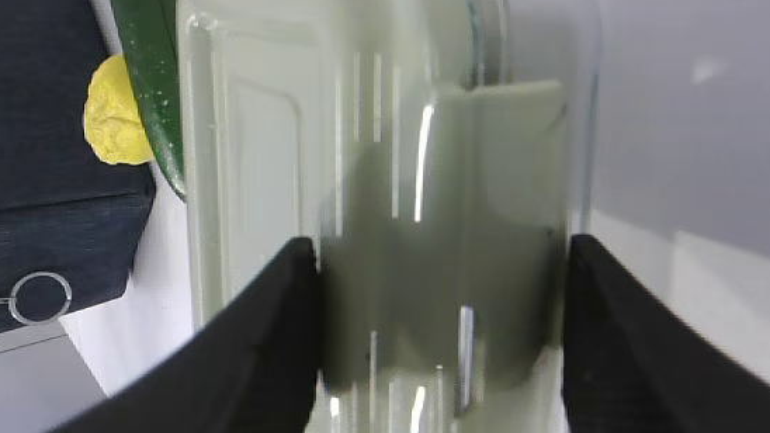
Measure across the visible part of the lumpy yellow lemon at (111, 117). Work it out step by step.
True size ≈ 4.4 cm
Edge pixels: (97, 71), (124, 161)
Apparent size = √((124 - 97)² + (161 - 71)²) = 94 px
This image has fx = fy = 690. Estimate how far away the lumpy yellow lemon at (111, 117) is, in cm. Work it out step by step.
Depth = focal length × true size / apparent size = 690 × 4.4 / 94 = 32.3 cm
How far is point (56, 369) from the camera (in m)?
1.289
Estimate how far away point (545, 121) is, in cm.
9.8
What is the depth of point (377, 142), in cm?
9.7
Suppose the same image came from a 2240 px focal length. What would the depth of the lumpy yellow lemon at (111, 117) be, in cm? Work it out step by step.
Depth = focal length × true size / apparent size = 2240 × 4.4 / 94 = 104.9 cm
